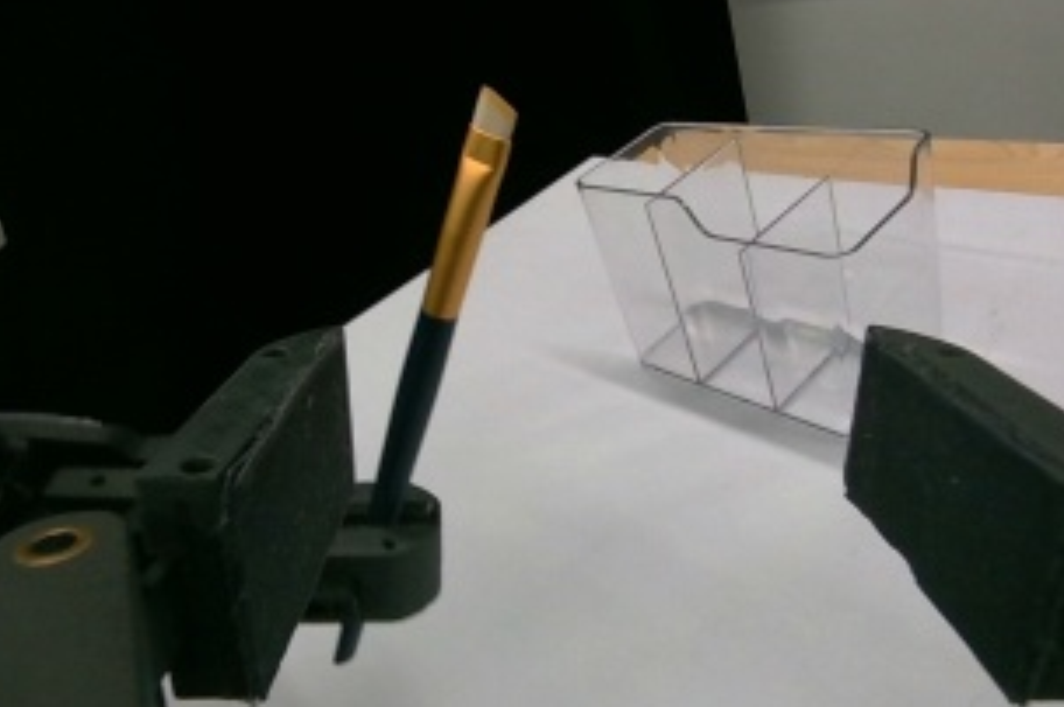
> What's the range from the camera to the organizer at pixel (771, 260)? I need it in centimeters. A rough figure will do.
Approx. 26 centimeters.
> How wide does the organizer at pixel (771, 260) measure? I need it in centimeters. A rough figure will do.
Approx. 13 centimeters.
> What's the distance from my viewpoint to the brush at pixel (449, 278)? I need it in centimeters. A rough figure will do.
Approx. 14 centimeters.
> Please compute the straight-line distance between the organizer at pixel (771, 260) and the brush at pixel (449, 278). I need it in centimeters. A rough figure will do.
Approx. 16 centimeters.
